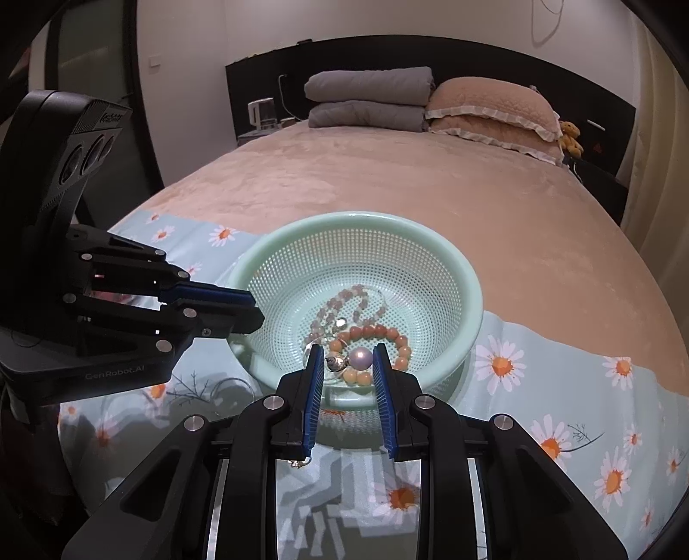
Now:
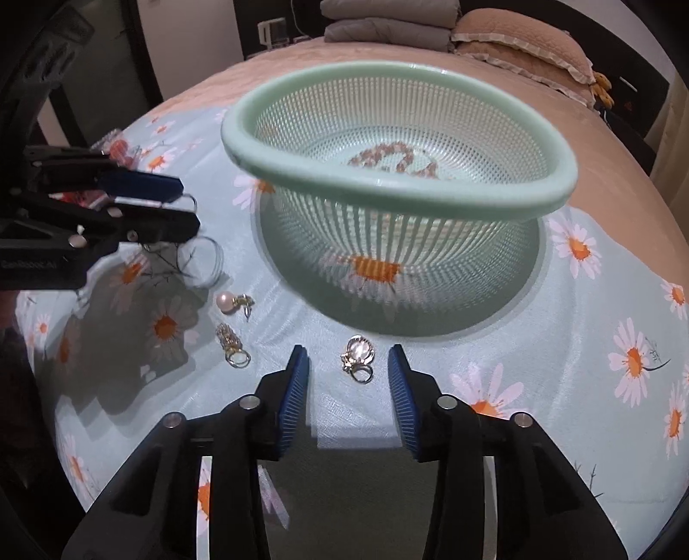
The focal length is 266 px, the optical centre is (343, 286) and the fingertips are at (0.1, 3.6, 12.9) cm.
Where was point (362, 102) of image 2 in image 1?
[332, 249]
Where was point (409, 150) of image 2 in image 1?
[365, 294]
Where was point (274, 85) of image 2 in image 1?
[265, 243]
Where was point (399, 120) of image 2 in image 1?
[360, 263]
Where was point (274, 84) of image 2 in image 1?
[265, 242]
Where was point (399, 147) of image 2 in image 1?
[357, 291]
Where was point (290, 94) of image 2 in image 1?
[278, 251]
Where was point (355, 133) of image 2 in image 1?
[325, 275]
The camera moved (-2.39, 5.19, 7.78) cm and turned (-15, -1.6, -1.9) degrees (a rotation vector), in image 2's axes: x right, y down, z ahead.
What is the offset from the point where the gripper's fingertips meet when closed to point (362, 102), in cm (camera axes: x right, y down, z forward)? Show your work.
Match in image 1: (332, 249)
Lens distortion: too large to triangulate
Depth by eye ~ 19.5 cm
Right of the camera ~ 1.7 cm
Down from the camera ~ -16.4 cm
Offset = (right, down, depth) - fingertips = (1.7, -16.4, 19.5) - (0.1, 3.6, 12.9) = (1.6, -20.0, 6.6) cm
Is that point where the fingertips would close? no
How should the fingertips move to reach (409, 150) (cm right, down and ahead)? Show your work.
Match in image 1: (365, 294)
Lens distortion: too large to triangulate
Depth by eye ~ 20.5 cm
Right of the camera ~ 5.7 cm
Down from the camera ~ -11.8 cm
Offset = (right, down, depth) - fingertips = (5.7, -11.8, 20.5) - (0.1, 3.6, 12.9) = (5.6, -15.4, 7.6) cm
Is that point where the fingertips would close? no
